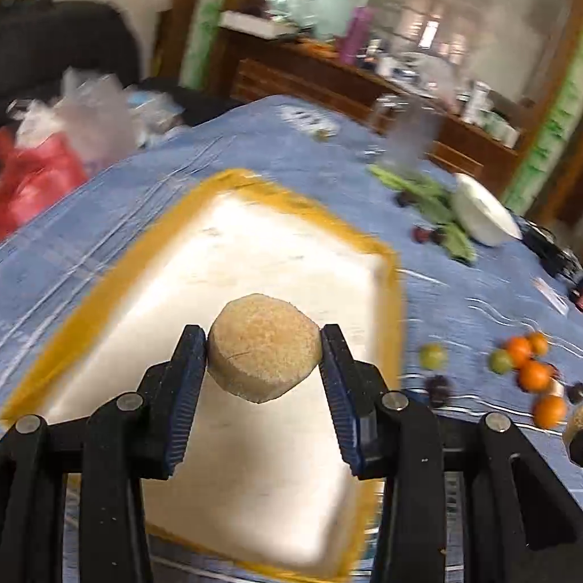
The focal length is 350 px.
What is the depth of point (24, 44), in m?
0.691
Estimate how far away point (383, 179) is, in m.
0.541
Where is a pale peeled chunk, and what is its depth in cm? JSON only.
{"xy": [262, 346], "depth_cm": 10.7}
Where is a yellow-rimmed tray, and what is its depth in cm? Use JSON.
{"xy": [262, 490], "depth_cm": 16.5}
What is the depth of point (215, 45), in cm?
124.7
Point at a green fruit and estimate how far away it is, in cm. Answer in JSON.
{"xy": [434, 356], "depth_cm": 26.1}
